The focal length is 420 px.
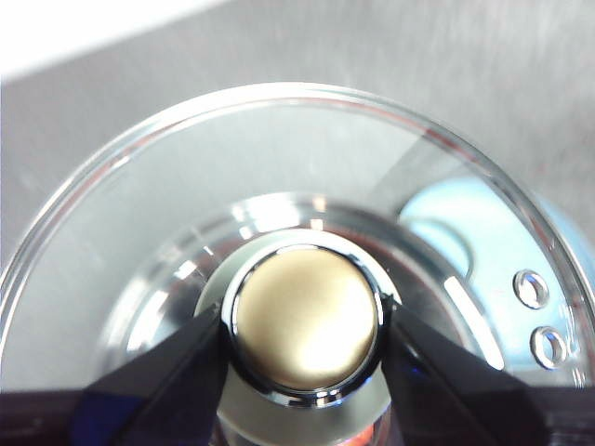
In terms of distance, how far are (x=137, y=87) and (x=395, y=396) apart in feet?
1.954

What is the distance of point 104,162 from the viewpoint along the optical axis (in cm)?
21.0

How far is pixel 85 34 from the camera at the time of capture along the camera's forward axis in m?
0.592

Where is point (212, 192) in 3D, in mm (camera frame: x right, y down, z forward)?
(-106, -36, 487)

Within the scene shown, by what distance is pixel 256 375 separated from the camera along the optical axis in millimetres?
101

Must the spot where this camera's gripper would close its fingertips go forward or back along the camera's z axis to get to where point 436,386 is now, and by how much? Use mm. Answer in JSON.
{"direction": "back", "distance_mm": 37}

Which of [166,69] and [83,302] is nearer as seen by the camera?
[83,302]

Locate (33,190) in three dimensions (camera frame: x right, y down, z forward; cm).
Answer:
(-31.4, -3.9, 49.3)

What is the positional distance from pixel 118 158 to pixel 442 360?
7.32 inches

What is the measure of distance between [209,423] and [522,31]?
778 mm

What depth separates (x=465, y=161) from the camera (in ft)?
0.723

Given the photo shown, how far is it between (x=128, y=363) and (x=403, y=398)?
65mm

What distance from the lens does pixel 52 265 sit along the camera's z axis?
43.8 centimetres

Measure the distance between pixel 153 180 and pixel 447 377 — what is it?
1.541 ft

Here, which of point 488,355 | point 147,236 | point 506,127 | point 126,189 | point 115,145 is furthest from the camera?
point 506,127

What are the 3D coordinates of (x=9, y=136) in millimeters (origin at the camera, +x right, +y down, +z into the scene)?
(-374, -111, 538)

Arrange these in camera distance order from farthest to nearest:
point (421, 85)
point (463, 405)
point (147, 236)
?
point (421, 85) → point (147, 236) → point (463, 405)

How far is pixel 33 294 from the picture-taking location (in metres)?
0.420

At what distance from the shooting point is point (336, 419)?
112 mm

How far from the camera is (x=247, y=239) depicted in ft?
0.677

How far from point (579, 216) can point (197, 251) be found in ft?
1.517

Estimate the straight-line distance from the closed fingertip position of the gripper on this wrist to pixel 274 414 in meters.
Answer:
0.025

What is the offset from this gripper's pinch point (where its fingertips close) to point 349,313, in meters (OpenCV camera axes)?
(0.010, -0.007, -0.018)

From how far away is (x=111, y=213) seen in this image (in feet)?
1.554

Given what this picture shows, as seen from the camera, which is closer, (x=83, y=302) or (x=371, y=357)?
(x=371, y=357)

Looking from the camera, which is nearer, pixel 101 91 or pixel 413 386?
pixel 413 386

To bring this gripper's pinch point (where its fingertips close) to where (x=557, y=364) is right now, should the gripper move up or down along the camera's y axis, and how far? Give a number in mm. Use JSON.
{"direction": "down", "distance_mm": 37}
